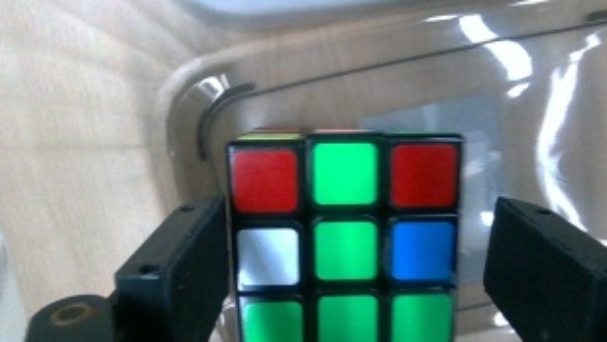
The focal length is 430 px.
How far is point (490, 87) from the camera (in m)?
0.158
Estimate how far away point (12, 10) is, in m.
0.148
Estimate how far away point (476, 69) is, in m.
0.156
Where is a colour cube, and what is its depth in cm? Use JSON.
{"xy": [342, 193], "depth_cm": 8.4}
